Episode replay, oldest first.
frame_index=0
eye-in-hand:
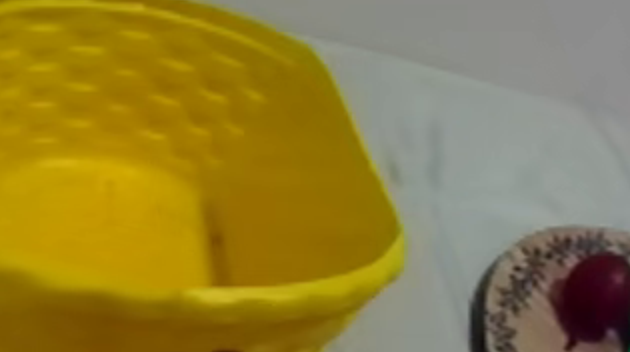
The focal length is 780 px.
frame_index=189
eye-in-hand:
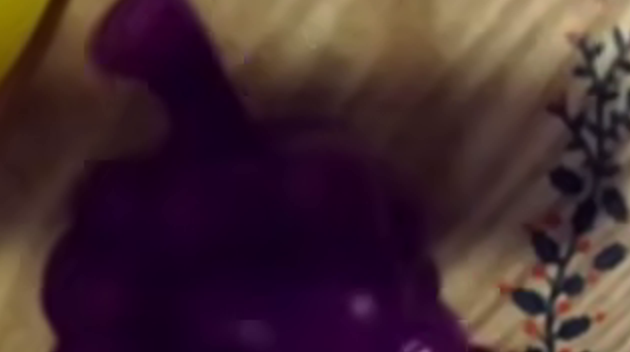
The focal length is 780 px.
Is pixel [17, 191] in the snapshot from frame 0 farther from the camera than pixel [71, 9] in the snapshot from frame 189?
yes
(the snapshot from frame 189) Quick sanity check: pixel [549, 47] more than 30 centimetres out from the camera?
no
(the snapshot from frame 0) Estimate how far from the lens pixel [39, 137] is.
42.3 centimetres
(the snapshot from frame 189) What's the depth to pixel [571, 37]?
14.7 centimetres
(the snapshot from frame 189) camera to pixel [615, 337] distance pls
16.0 centimetres
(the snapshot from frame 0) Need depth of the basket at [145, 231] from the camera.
42.4 centimetres
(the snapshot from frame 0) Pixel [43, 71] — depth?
40.7 centimetres
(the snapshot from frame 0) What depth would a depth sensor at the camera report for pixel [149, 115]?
44.9 centimetres
